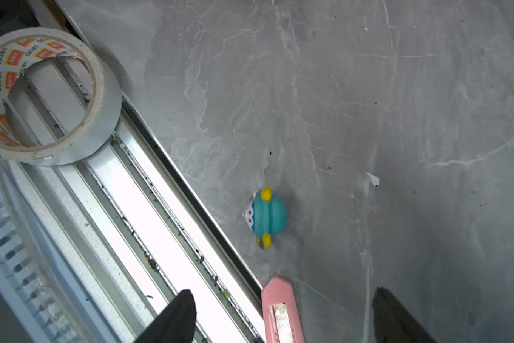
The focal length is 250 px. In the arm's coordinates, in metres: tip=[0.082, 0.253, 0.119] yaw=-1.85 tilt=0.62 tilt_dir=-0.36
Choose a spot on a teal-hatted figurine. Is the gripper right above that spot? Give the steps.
Teal-hatted figurine: pixel (267, 218)
Where the gripper would land: (277, 250)
Gap right in the picture ≈ -0.007 m
Gap up in the picture ≈ 0.026 m
Picture right, in the arm's axes = (cos(yaw), sin(yaw)) = (cos(-1.85), sin(-1.85)) = (-0.276, -0.961)
Picture up, in the arm's axes = (-sin(yaw), cos(yaw)) = (0.961, -0.276)
Move = gap right · picture right + gap up · picture up = -0.007 · (-0.276, -0.961) + 0.026 · (0.961, -0.276) = (0.027, 0.000) m
Goal = tip + move = (0.082, 0.253) + (0.027, 0.000) = (0.109, 0.253) m
Length of the move = √(0.027² + 0.000²) = 0.027 m
Lined up (within 0.02 m)? 0.027 ≥ 0.02, so no
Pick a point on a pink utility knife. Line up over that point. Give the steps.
Pink utility knife: pixel (283, 334)
Where the gripper would land: (277, 250)
Gap right in the picture ≈ 0.006 m
Gap up in the picture ≈ -0.057 m
Picture right, in the arm's axes = (cos(yaw), sin(yaw)) = (cos(-1.85), sin(-1.85)) = (-0.276, -0.961)
Picture up, in the arm's axes = (-sin(yaw), cos(yaw)) = (0.961, -0.276)
Move = gap right · picture right + gap up · picture up = 0.006 · (-0.276, -0.961) + (-0.057) · (0.961, -0.276) = (-0.056, 0.010) m
Goal = tip + move = (0.082, 0.253) + (-0.056, 0.010) = (0.026, 0.263) m
Length of the move = √((-0.056)² + 0.010²) = 0.057 m
Already lined up (within 0.02 m)? 0.057 ≥ 0.02, so no
